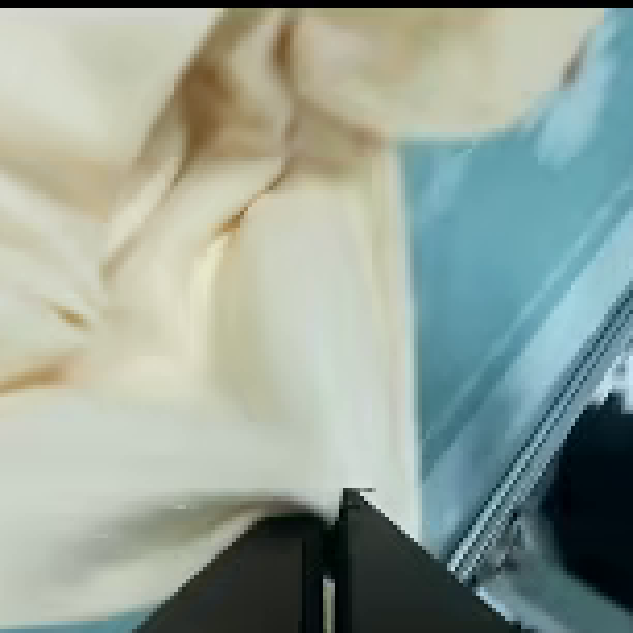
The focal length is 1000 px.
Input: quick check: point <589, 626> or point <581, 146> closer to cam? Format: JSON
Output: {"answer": "point <589, 626>"}
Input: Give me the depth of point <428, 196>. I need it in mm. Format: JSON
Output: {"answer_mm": 488}
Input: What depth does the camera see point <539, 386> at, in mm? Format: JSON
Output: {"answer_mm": 606}
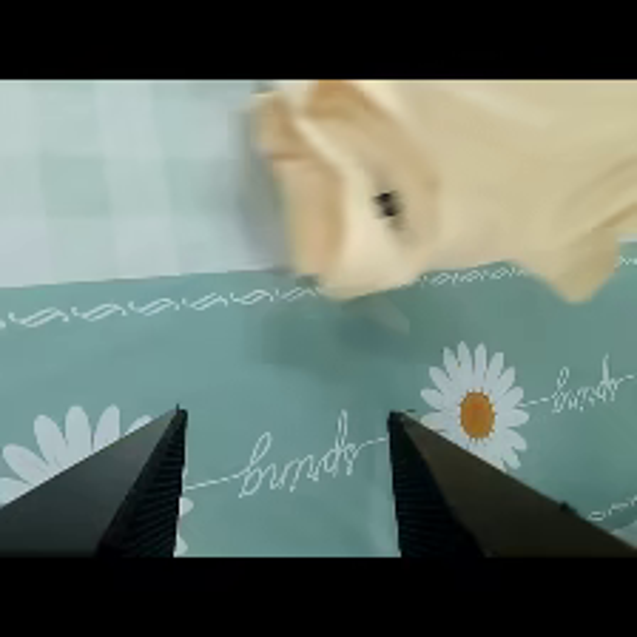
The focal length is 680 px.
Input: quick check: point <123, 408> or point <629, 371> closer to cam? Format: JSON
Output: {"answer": "point <123, 408>"}
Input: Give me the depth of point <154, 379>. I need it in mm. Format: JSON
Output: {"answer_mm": 417}
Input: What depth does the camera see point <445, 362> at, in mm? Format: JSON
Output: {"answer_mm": 543}
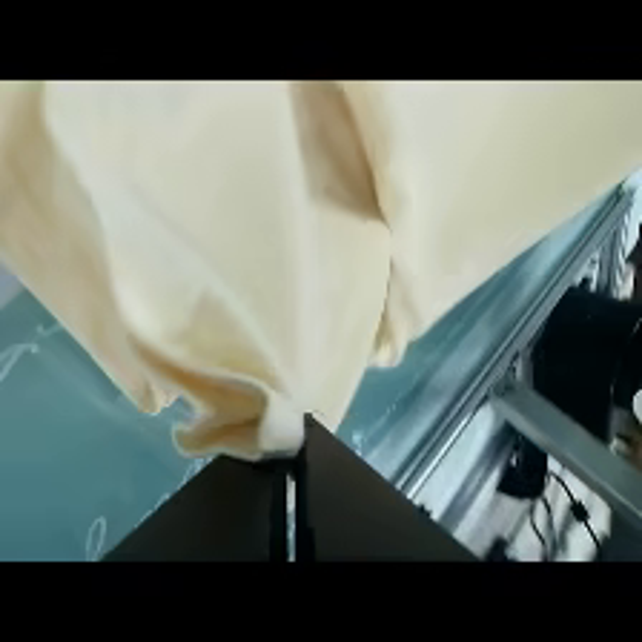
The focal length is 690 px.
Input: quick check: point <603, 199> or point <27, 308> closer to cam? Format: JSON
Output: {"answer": "point <27, 308>"}
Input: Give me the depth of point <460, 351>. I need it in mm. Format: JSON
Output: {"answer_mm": 530}
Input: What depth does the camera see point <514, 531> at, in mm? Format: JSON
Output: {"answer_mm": 775}
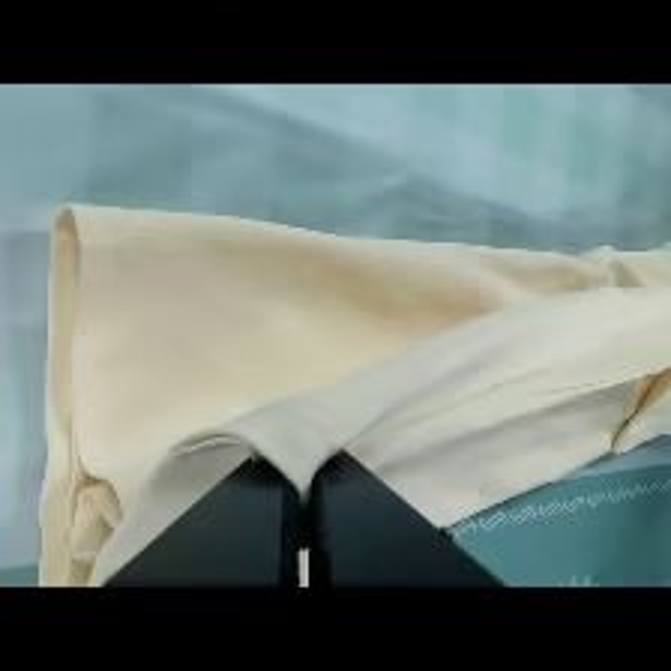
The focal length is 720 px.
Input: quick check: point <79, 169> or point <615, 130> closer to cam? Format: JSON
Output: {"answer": "point <79, 169>"}
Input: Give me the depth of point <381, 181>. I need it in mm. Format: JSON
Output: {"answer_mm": 344}
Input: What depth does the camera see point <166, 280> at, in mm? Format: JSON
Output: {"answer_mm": 265}
